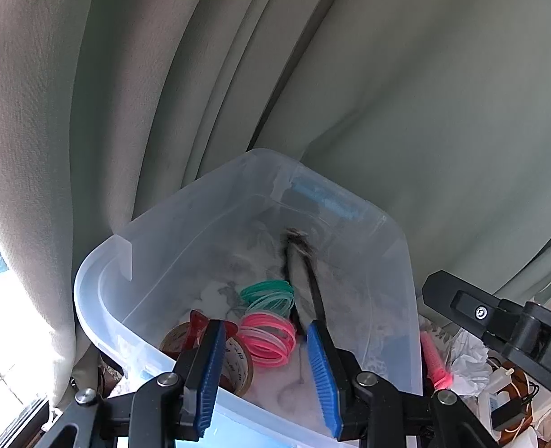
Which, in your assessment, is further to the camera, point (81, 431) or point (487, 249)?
point (487, 249)

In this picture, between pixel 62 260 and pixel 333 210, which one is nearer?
pixel 62 260

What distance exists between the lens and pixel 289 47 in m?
0.277

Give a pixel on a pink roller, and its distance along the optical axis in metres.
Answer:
(434, 359), 0.352 metres

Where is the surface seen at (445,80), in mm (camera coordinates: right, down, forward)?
(217, -191, 272)

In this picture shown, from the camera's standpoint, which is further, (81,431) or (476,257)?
(476,257)

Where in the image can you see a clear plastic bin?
(185, 236)

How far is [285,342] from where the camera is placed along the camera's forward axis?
10.56 inches

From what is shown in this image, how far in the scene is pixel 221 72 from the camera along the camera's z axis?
0.758 feet

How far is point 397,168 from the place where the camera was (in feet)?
1.163

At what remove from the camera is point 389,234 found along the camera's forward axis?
0.331m

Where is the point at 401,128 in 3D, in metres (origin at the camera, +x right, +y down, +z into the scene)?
(0.168, -0.131, 0.327)

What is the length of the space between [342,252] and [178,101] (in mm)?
289

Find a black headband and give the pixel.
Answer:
(304, 272)

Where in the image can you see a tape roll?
(236, 364)

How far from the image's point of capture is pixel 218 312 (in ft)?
0.987

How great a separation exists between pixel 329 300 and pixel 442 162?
0.834ft

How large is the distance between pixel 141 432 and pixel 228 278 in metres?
0.300

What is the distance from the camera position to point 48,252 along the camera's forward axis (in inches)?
5.29

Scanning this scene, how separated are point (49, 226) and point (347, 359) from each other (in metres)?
0.176

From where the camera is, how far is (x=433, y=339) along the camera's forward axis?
1.370 ft
